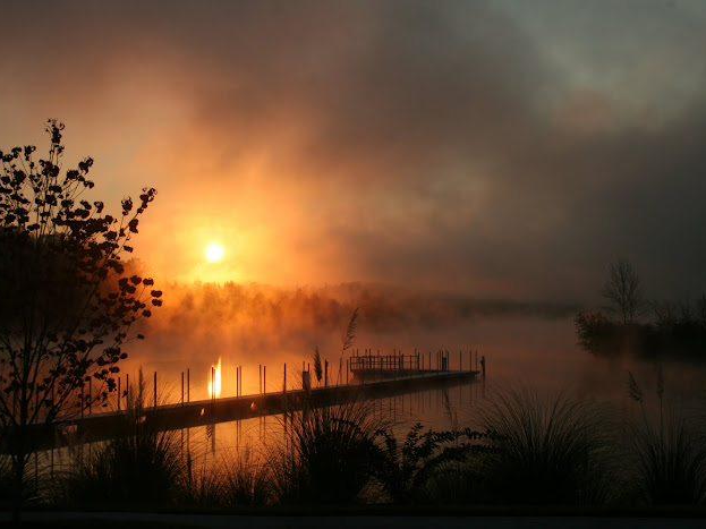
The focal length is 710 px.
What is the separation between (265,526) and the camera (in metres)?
6.79

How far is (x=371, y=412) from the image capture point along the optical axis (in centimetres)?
1066

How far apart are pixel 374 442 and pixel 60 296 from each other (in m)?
5.16

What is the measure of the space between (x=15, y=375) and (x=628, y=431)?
32.1ft

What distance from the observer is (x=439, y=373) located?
2464 inches

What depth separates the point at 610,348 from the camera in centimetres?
6800

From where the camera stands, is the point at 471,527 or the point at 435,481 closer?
the point at 471,527

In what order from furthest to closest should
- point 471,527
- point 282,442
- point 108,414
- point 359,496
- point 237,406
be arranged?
point 237,406
point 108,414
point 282,442
point 359,496
point 471,527

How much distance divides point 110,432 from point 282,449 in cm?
268

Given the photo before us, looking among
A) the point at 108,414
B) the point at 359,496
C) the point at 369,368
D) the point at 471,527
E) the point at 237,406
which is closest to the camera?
the point at 471,527

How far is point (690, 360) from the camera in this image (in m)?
55.3

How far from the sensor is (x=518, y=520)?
6941mm

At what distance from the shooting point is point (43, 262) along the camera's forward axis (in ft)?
25.2

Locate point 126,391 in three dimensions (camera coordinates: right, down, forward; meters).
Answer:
(-3.14, 1.76, 9.84)

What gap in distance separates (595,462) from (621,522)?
3240 millimetres

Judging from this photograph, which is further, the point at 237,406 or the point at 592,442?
the point at 237,406

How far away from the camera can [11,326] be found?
8.02 m

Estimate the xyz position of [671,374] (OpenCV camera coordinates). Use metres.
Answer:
(24.40, 8.43, 54.25)

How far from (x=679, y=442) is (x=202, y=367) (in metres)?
74.1

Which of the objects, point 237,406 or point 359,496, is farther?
point 237,406

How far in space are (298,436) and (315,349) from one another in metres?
1.92

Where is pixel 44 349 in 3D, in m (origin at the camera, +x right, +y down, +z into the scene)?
(-3.18, 0.88, 7.33)

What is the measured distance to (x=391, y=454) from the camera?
9.69 m
